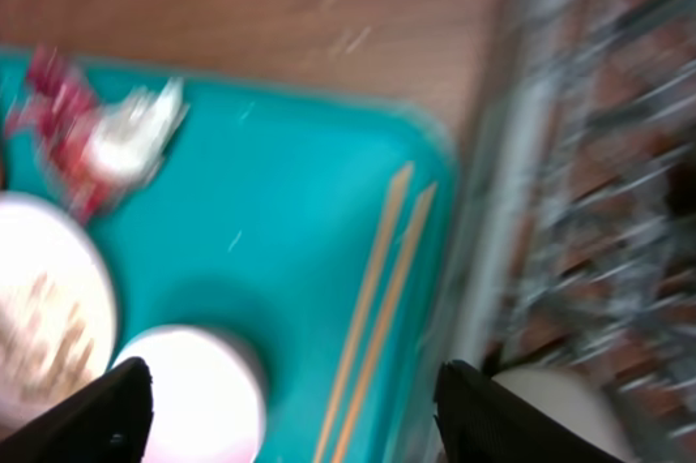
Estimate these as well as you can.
How close are the fingertips to the teal tray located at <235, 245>, distance-wise, in cm?
about 23.3 centimeters
What's the horizontal offset of the white bowl located at <12, 239> from the tool tip in this view, in cm?
left: 24.1 centimeters
find the forward offset of the white bowl located at <12, 239> from the fingertips along the gripper's pointing direction
Measure in cm.
about 24.6 centimeters
